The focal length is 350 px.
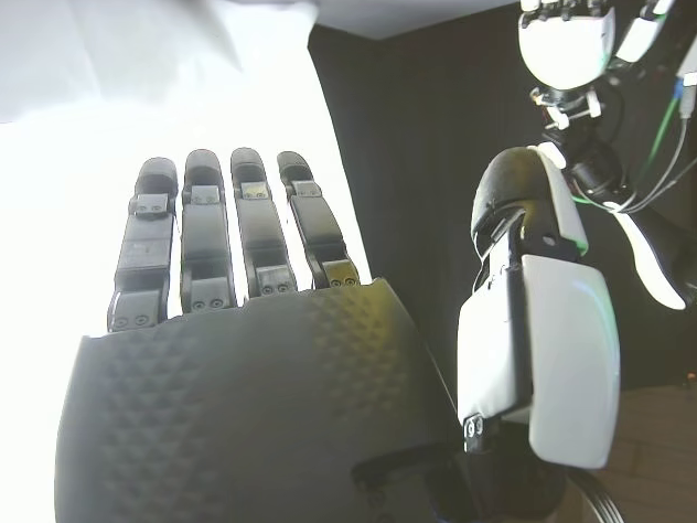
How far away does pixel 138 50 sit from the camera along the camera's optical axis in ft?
1.32

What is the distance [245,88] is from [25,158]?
0.969ft

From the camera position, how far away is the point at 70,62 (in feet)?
1.14

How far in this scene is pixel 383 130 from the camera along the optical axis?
2.748 feet

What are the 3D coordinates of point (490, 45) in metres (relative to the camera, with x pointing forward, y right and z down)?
(0.742, 0.298, -0.454)

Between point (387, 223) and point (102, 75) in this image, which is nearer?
point (102, 75)

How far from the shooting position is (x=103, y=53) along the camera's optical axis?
0.37 meters

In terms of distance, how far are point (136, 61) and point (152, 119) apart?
0.07m

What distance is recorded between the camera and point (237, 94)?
20.27 inches

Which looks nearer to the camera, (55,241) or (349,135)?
(55,241)

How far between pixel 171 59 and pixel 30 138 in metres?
0.19

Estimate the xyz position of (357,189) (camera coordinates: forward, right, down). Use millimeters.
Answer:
(878, 23, -177)

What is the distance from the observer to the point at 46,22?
0.33 m

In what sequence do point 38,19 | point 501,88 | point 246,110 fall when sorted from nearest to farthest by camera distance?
point 38,19
point 246,110
point 501,88

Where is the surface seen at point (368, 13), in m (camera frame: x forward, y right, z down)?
(0.615, 0.035, -0.430)

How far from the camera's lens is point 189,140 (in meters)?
0.46

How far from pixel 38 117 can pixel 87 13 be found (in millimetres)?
127

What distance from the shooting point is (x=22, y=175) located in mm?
328

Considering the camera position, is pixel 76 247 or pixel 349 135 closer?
pixel 76 247

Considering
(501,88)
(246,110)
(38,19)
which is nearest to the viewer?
(38,19)

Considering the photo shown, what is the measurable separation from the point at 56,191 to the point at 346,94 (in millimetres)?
642

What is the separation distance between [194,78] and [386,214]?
53.3 centimetres

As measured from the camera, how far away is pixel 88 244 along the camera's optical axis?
383 mm
